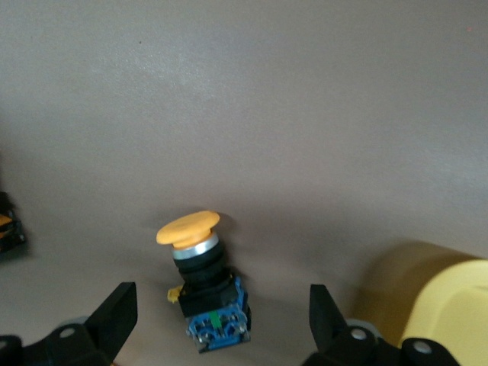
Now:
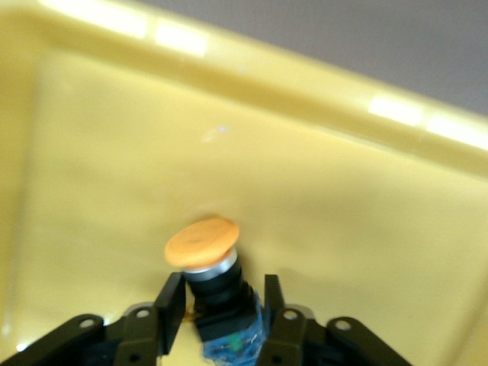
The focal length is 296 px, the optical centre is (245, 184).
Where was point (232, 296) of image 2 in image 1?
moved
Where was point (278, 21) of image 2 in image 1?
out of view
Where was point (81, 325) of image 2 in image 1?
on the gripper
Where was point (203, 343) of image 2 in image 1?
moved
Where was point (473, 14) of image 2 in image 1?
out of view
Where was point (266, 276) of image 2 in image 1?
on the gripper
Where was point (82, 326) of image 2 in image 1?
on the gripper
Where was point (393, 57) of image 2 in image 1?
out of view
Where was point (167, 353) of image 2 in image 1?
on the gripper
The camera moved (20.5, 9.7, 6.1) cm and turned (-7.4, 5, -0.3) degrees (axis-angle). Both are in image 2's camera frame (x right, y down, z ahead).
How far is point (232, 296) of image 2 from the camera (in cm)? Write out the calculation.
Match in image 1: it moved, so can't triangulate
Depth by eye: about 14.8 cm
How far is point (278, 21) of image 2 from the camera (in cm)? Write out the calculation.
Match in image 1: out of view, so can't triangulate
Depth by eye: about 14.4 cm
